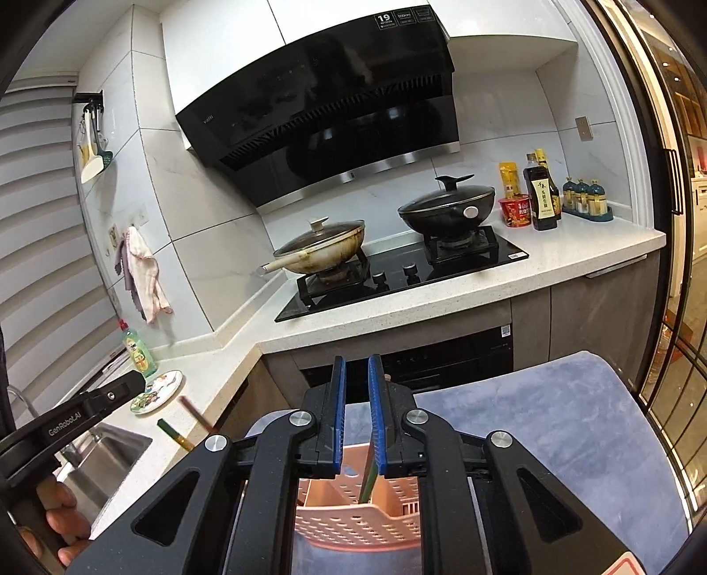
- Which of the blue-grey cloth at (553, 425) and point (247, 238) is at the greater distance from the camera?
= point (247, 238)
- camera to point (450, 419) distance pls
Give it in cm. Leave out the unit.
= 36.4
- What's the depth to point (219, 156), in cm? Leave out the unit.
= 77.6
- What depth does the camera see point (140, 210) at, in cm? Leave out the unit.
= 61.8
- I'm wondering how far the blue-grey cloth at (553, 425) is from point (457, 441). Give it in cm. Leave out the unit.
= 34.0
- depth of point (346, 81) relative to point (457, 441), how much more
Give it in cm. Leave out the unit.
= 55.5
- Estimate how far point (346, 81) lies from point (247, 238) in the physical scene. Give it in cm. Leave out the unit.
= 71.0
